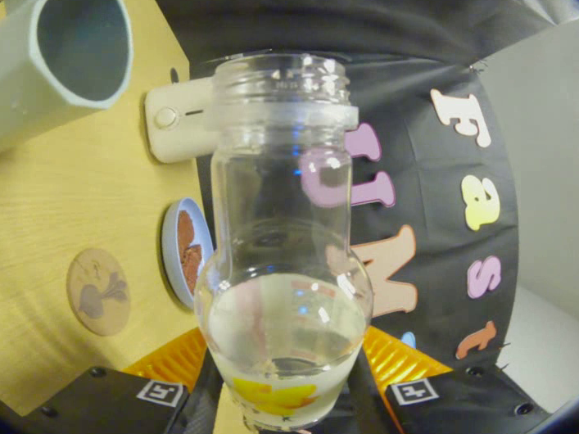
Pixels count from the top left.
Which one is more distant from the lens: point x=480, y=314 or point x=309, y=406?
point x=480, y=314
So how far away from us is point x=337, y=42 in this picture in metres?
0.802 m
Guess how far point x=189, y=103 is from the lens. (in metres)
0.353 m
